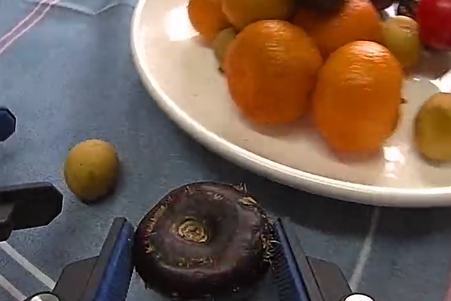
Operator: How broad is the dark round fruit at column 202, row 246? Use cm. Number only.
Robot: 3.9
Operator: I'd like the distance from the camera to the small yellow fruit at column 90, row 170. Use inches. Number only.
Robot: 6.5
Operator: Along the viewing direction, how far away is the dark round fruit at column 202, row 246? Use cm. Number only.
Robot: 11.1
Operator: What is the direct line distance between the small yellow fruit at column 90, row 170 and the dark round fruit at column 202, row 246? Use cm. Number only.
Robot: 7.5
